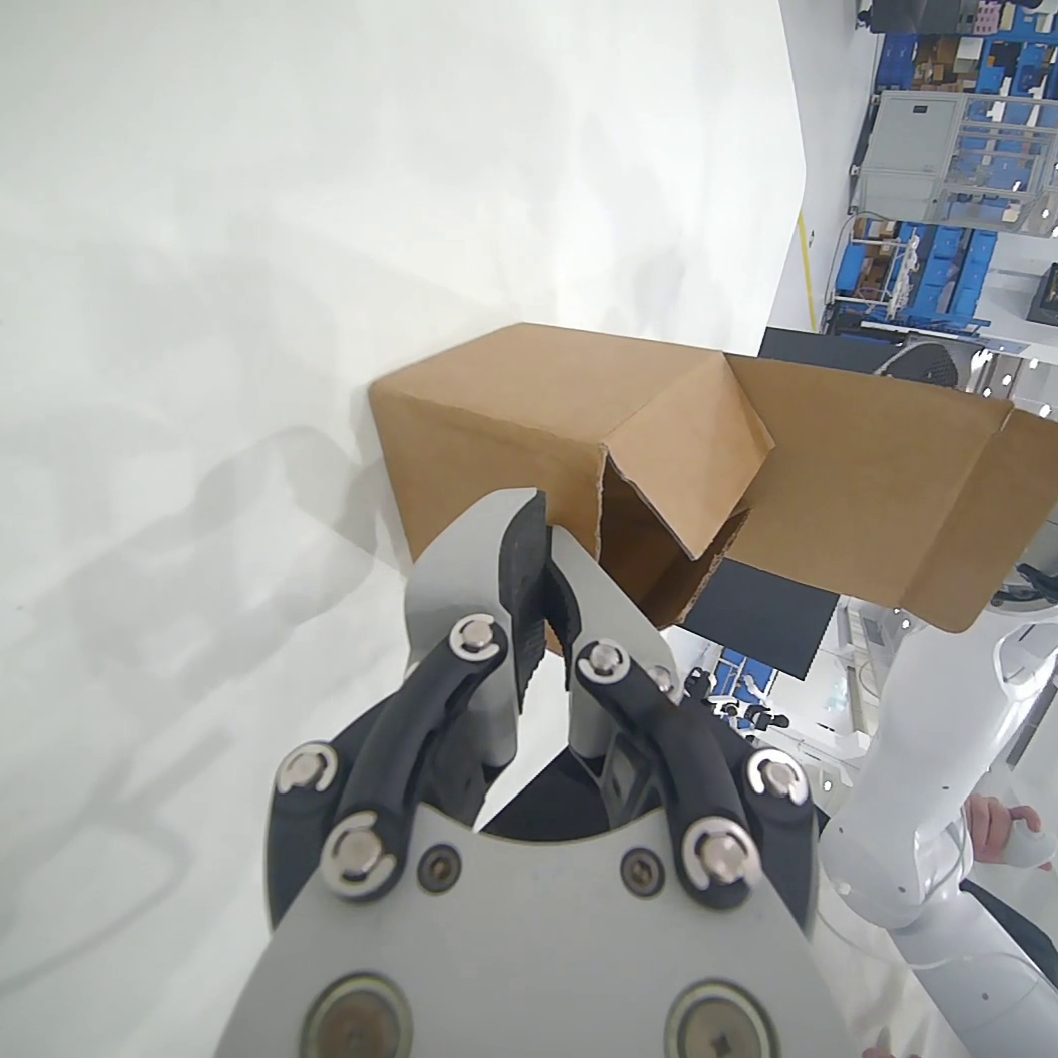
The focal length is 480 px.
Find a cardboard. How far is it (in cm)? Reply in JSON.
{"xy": [884, 490], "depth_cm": 15.4}
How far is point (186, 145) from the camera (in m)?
0.090
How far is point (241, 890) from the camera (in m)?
0.163
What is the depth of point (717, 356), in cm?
15.4
